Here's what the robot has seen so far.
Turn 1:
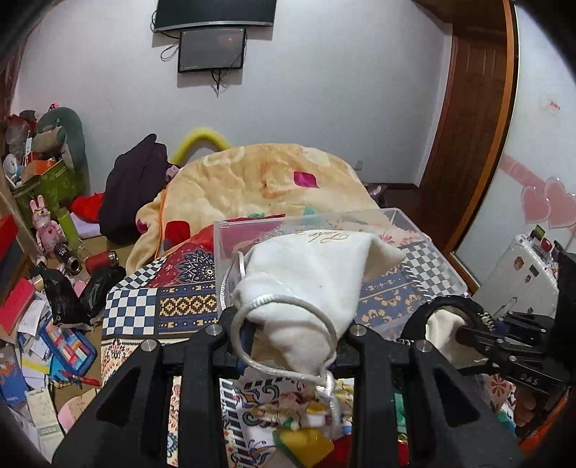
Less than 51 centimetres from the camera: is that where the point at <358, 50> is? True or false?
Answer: false
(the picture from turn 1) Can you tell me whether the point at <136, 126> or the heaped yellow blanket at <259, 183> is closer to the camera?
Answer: Going with the heaped yellow blanket at <259, 183>.
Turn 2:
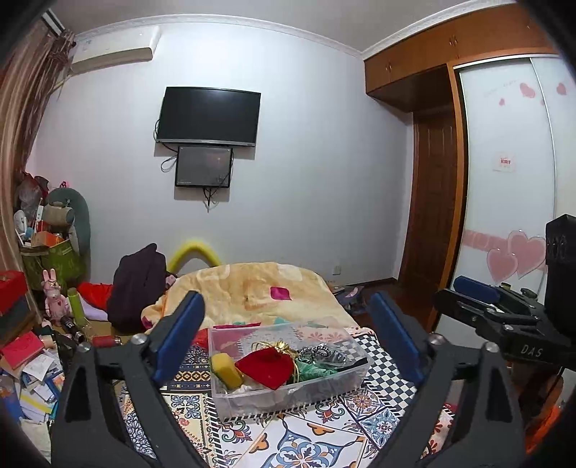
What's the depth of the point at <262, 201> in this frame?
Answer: The depth is 168.3 centimetres.
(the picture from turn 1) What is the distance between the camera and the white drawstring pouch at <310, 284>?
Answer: It's 8.6 centimetres away.
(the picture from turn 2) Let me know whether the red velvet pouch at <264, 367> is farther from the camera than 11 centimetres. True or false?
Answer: true
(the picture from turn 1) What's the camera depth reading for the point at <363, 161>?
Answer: It's roughly 182.4 centimetres from the lens.
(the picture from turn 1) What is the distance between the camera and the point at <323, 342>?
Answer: I'd say 7.8 centimetres.
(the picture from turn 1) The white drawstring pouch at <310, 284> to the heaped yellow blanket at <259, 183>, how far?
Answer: Roughly 65.1 centimetres.
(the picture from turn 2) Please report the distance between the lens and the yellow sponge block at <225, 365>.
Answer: It's about 26.1 centimetres away.
